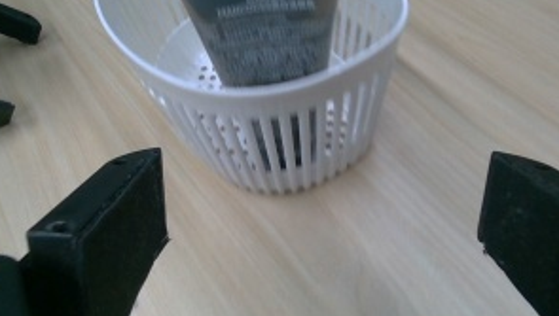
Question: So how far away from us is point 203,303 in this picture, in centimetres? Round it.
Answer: Point 203,303 is at a depth of 21 centimetres.

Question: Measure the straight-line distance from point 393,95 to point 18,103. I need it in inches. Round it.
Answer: Measured in 3D, the distance from point 393,95 to point 18,103 is 11 inches.

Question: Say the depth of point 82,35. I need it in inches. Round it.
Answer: The camera is separated from point 82,35 by 13 inches.

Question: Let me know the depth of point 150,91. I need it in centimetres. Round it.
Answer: Measured from the camera, point 150,91 is 19 centimetres away.

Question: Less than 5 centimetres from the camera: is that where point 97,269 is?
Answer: no

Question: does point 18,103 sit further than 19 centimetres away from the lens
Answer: yes

